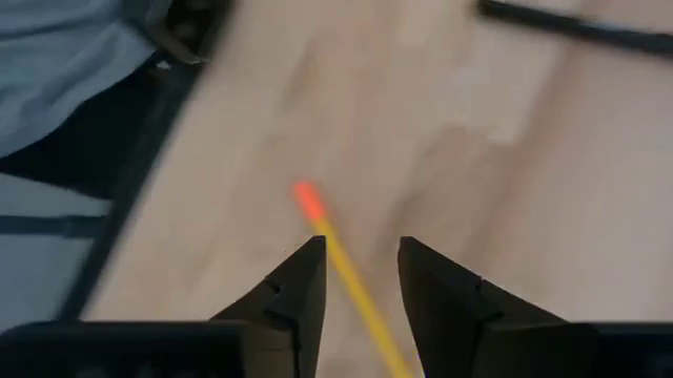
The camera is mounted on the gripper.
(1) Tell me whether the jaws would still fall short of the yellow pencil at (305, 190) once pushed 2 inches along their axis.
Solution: yes
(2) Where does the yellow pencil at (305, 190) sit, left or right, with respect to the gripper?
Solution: left
